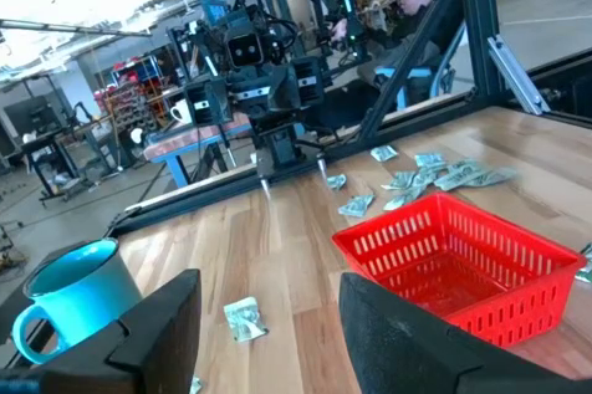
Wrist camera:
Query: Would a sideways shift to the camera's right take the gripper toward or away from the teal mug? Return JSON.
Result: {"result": "away from"}
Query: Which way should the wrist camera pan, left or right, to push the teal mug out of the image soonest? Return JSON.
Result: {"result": "right"}
